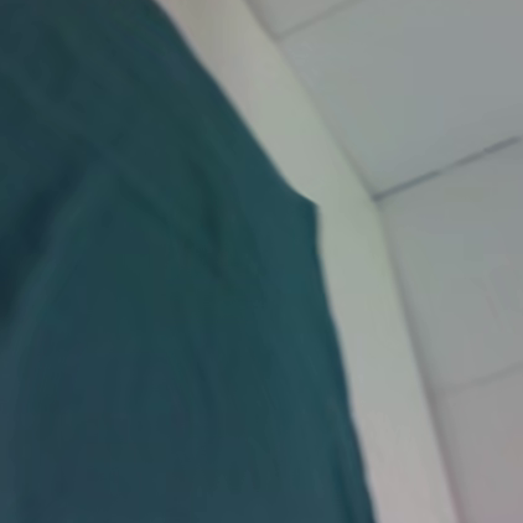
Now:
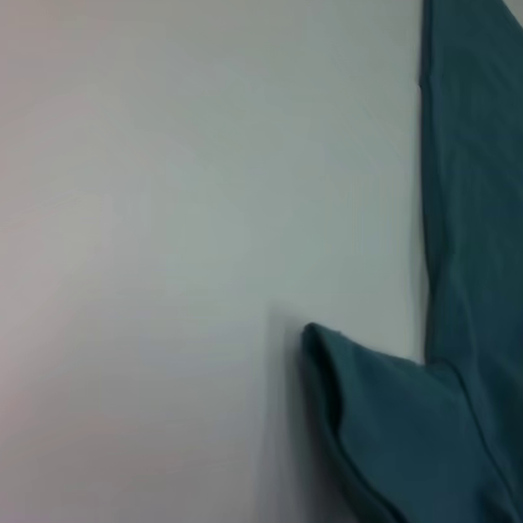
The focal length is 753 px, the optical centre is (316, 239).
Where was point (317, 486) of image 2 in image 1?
out of view
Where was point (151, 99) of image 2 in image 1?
out of view
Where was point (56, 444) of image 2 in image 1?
out of view
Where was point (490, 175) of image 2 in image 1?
out of view
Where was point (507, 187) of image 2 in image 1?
[17, 91]
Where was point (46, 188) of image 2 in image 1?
out of view
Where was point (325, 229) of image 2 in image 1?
out of view
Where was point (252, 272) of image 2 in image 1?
out of view
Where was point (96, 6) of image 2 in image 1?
out of view
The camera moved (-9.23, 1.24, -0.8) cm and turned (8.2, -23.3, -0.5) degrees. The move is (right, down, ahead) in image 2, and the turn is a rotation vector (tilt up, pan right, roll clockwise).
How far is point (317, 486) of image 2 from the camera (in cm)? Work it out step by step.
In image 1: out of view, so can't triangulate
Estimated depth ~ 20.7 cm
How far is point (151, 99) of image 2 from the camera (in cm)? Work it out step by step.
In image 1: out of view, so can't triangulate
Estimated depth ~ 22.4 cm
